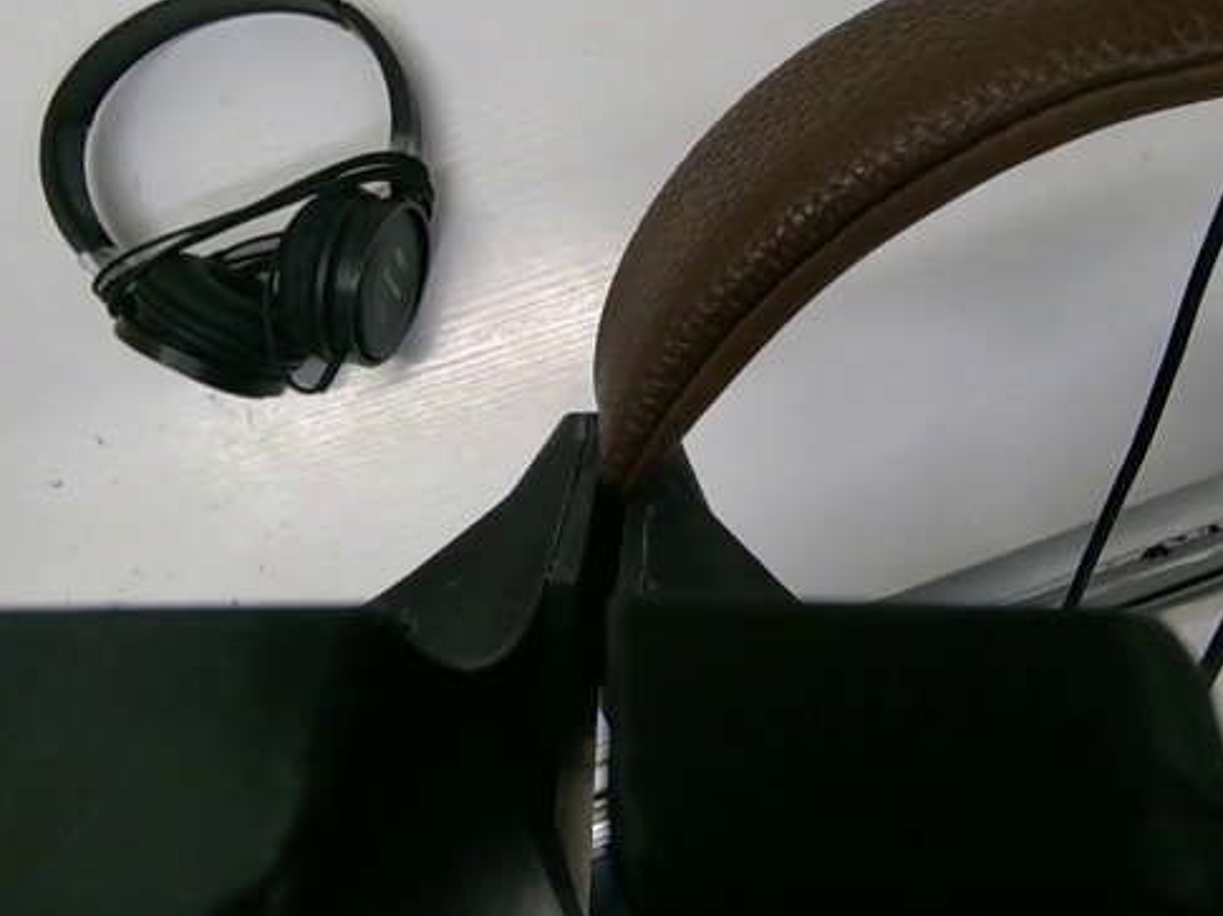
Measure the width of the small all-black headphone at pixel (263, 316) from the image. approx. 0.138 m
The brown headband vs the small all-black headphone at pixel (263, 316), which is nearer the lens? the brown headband
